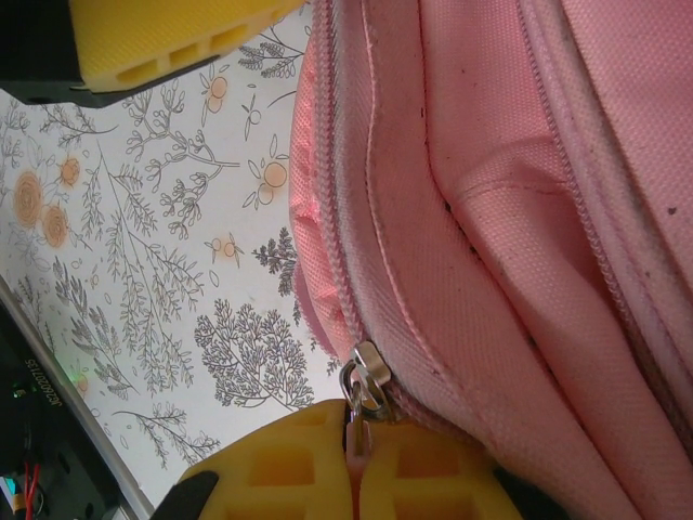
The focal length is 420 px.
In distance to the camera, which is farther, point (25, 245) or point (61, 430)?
point (25, 245)

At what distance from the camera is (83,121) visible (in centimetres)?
26.2

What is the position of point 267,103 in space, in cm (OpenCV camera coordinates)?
(-3.7, -7.1, 19.2)

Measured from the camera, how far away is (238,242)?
20.1 centimetres

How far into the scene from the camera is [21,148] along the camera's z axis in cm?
30.1

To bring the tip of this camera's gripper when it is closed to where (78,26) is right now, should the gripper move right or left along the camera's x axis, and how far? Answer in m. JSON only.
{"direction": "left", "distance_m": 0.056}

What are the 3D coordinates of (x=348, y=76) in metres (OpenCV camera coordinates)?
(0.000, -0.043, 0.098)

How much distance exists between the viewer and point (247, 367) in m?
0.200

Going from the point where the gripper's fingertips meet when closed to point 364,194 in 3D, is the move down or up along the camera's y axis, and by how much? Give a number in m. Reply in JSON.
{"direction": "up", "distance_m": 0.050}

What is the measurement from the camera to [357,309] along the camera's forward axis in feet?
0.295

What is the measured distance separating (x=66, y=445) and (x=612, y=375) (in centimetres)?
30.1

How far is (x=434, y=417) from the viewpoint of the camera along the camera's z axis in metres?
0.078

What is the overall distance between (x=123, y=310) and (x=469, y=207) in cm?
21.8

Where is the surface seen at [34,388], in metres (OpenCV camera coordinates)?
(-0.208, 0.085, 0.276)

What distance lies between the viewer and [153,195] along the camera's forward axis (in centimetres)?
23.1

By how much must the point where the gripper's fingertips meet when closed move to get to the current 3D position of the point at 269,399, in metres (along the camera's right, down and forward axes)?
(-0.038, 0.028, 0.100)

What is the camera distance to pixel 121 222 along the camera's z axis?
24.5 cm

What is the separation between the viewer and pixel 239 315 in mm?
202

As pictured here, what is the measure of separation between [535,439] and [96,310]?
0.265 m

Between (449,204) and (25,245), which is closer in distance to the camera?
(449,204)

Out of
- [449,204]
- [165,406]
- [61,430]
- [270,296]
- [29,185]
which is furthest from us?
[29,185]

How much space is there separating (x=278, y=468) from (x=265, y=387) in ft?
0.425

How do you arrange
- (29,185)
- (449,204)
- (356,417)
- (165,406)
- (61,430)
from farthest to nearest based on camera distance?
(29,185)
(61,430)
(165,406)
(449,204)
(356,417)

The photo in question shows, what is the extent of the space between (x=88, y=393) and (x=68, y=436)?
28 millimetres

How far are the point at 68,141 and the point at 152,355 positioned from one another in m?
0.154

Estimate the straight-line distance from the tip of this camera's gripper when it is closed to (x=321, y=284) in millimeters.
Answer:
33

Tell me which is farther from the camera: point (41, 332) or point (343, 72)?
point (41, 332)
